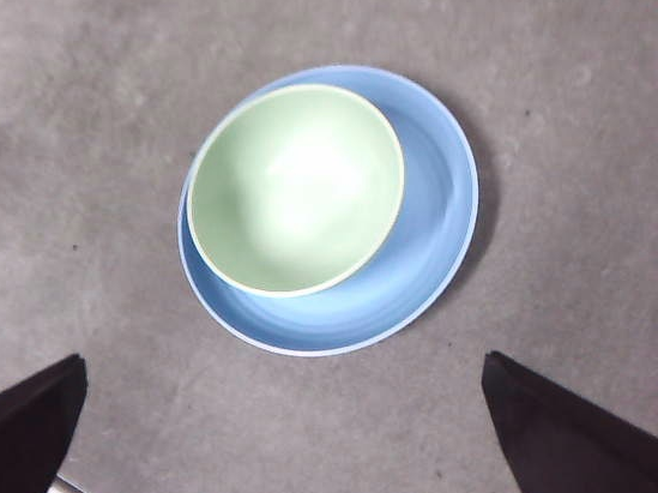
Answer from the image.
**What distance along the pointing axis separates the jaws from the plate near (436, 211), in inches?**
8.9in

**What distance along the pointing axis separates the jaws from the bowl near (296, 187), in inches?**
10.0in

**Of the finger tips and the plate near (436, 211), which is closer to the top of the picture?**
The plate near (436, 211)

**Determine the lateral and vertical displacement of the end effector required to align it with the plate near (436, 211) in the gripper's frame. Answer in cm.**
Right 9.8cm, down 3.6cm

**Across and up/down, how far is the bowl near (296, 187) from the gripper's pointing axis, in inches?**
Right 0.3in, down 1.1in

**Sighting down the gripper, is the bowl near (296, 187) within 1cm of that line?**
Nope

